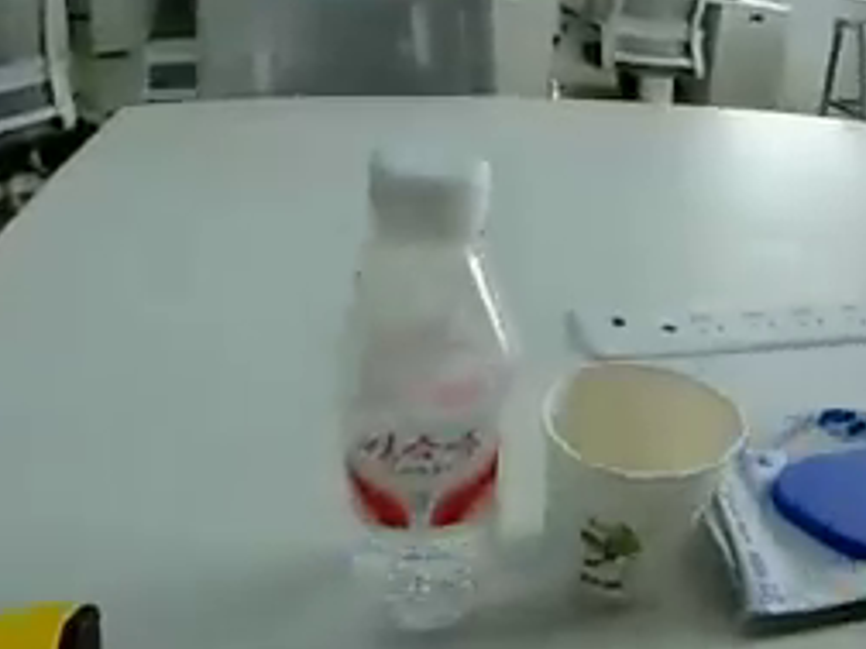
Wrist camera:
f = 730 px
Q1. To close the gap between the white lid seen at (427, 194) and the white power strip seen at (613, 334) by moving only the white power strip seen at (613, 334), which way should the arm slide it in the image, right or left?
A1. Left

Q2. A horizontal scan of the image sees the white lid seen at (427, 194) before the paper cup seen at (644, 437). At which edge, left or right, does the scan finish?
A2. Right

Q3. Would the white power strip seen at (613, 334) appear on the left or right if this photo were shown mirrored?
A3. Left

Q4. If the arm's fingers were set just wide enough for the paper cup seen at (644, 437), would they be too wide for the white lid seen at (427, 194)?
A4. Yes

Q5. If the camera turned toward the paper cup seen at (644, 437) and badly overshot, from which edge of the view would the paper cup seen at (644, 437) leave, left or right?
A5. Left

